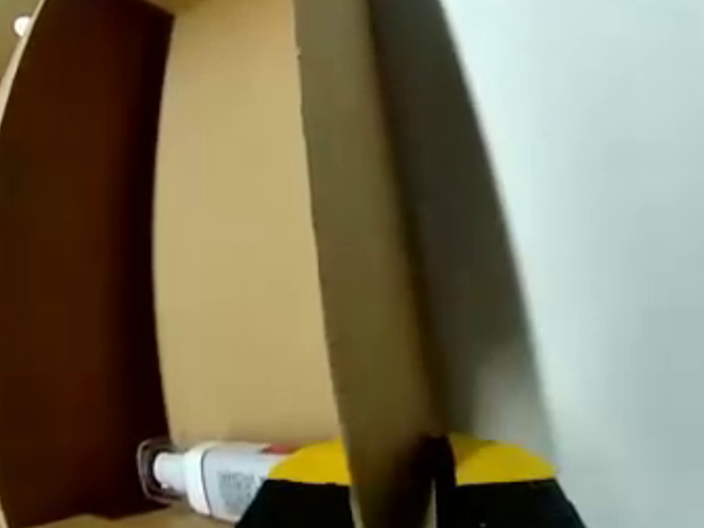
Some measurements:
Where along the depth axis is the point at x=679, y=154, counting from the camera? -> I'd estimate 12.4 cm.
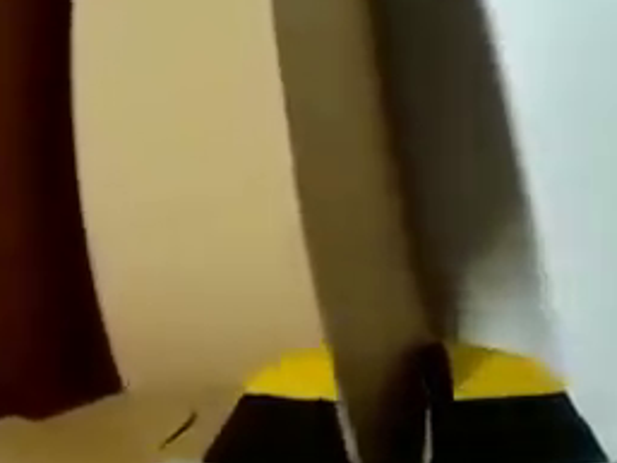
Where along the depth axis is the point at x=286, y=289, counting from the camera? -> I'd estimate 16.0 cm.
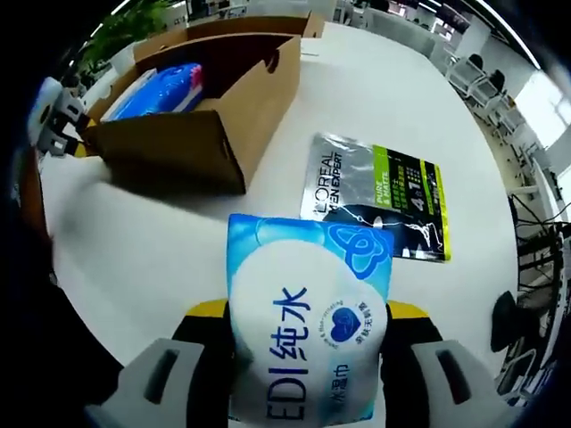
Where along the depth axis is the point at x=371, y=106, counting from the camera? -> I'd estimate 21.7 cm.
